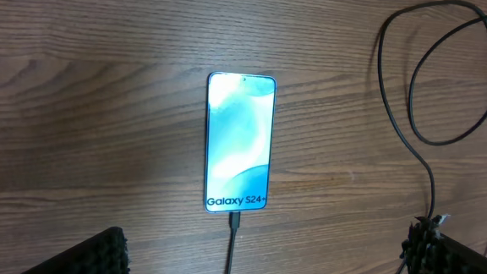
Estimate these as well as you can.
left or right for the phone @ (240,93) left
How far off is the phone from whoever took this picture (millimeters)? 299 millimetres
